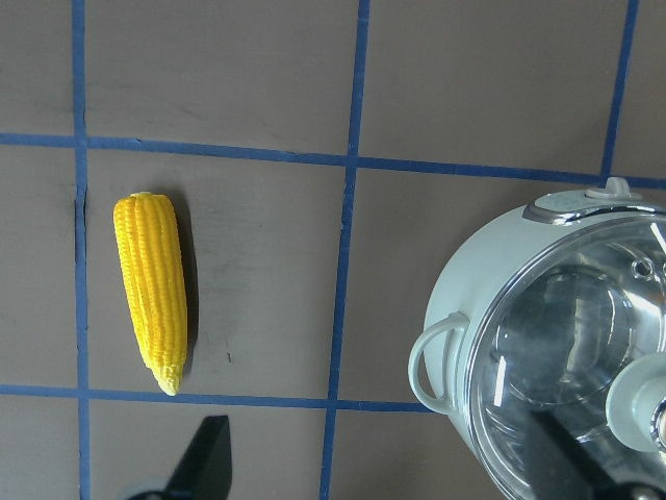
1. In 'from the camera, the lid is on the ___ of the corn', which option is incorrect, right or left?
Left
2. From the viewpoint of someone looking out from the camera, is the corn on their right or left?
Left
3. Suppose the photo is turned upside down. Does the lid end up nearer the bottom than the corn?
No
